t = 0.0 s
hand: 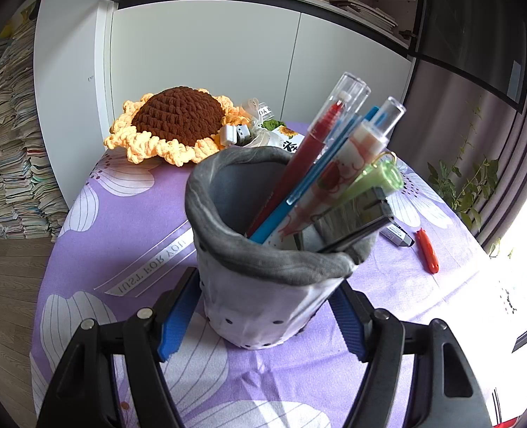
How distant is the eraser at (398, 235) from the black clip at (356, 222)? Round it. about 0.19 m
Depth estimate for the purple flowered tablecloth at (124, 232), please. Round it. about 0.17 m
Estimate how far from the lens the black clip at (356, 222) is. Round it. about 0.06 m
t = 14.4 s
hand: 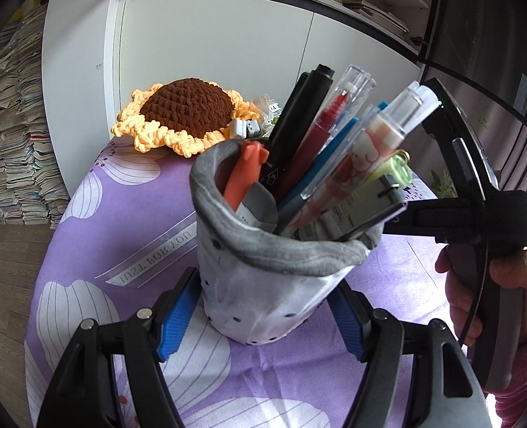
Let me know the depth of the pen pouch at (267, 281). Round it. about 0.06 m
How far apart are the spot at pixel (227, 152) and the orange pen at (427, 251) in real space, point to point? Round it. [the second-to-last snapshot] about 0.24 m
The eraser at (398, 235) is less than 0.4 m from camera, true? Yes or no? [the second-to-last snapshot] yes
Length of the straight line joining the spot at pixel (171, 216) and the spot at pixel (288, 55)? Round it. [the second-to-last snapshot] about 0.58 m
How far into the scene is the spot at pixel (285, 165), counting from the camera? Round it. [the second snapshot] about 0.09 m
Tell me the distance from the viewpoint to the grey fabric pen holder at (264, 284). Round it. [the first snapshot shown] about 0.05 m
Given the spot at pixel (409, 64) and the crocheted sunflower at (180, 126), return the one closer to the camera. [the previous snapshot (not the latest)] the crocheted sunflower at (180, 126)
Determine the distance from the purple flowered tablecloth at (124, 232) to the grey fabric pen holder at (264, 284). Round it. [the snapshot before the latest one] about 0.17 m
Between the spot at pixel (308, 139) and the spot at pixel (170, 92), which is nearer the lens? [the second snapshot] the spot at pixel (308, 139)
